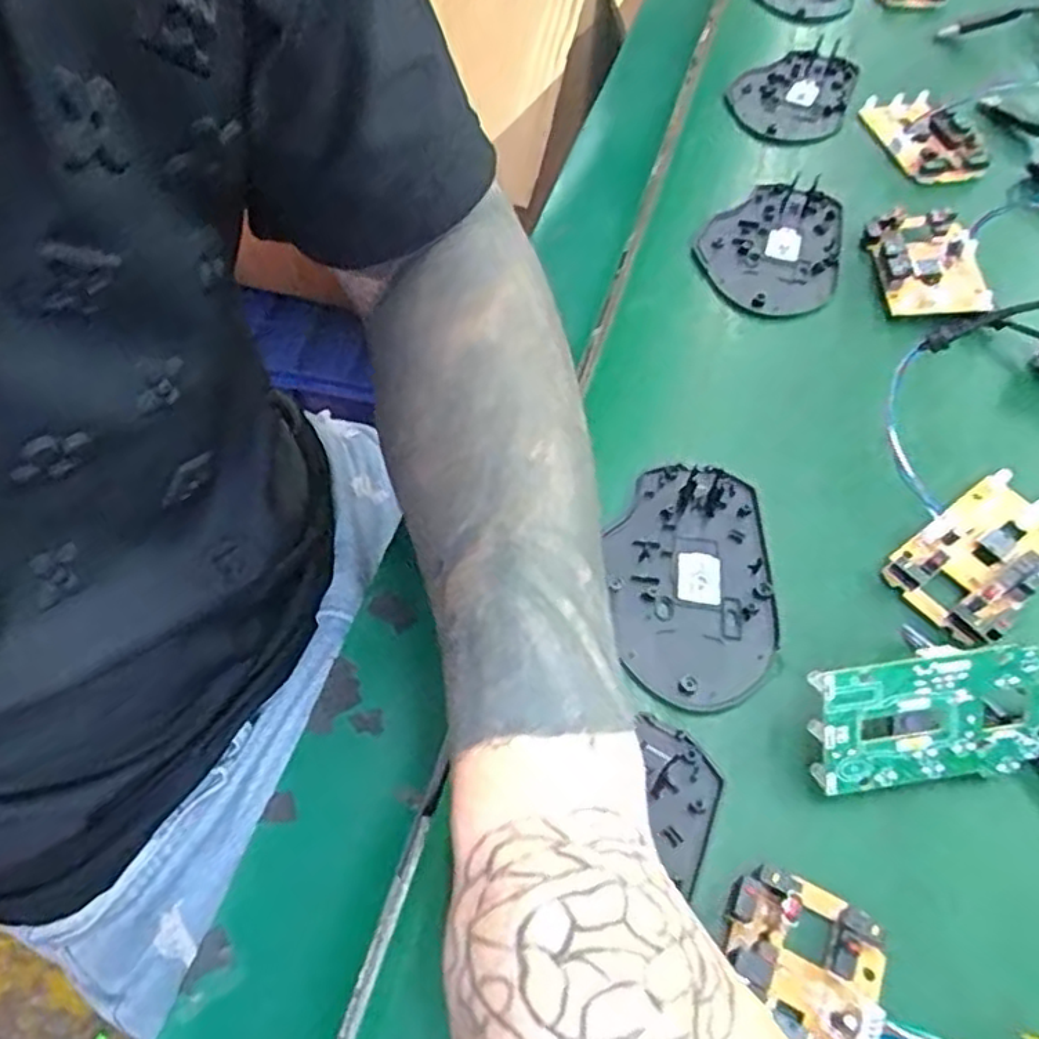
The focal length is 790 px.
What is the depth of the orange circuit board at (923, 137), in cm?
48.9
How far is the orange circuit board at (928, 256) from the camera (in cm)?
41.2
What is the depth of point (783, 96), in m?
0.518
